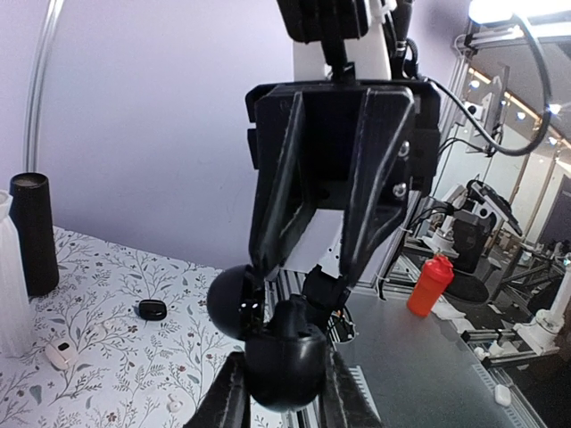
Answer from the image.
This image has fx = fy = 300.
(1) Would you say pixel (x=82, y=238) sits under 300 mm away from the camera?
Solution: nope
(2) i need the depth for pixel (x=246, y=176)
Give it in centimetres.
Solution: About 70.3 cm.
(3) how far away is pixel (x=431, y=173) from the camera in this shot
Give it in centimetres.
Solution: The camera is 15.4 cm from pixel (x=431, y=173).
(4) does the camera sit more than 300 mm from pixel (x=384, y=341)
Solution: yep
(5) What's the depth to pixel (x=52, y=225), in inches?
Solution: Somewhere near 17.0 in.
